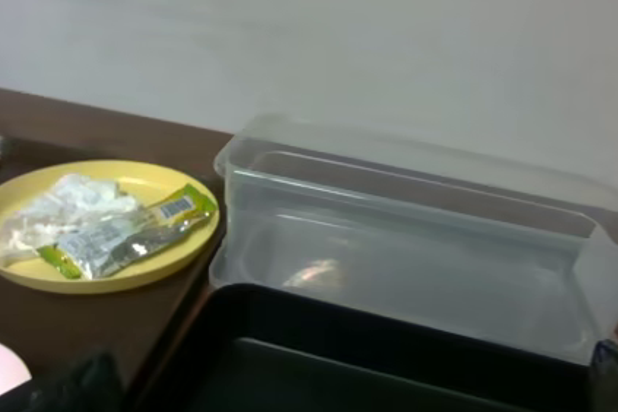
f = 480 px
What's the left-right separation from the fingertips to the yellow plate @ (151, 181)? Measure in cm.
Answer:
left: 18.2 centimeters
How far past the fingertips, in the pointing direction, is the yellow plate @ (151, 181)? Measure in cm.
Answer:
34.2 centimeters
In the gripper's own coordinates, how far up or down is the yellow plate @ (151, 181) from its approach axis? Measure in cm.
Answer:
down: 8.5 centimeters
